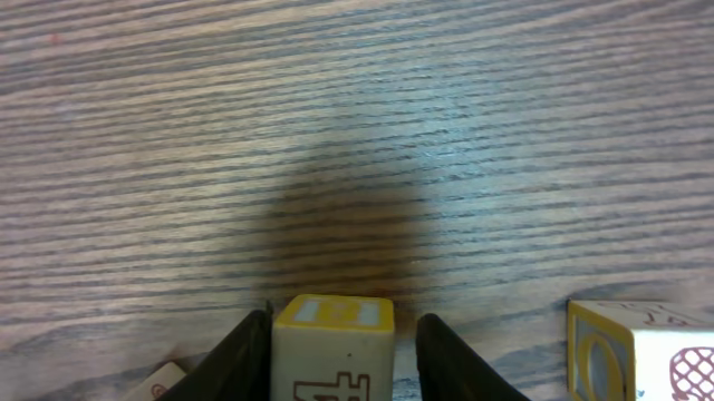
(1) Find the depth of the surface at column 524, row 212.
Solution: 0.111 m
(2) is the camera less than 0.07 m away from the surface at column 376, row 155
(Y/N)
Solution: N
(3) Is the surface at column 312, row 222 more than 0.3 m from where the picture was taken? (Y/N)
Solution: N
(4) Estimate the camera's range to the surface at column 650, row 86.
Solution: 0.109 m
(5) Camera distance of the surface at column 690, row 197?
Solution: 0.107 m
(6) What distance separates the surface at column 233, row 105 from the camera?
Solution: 0.118 m
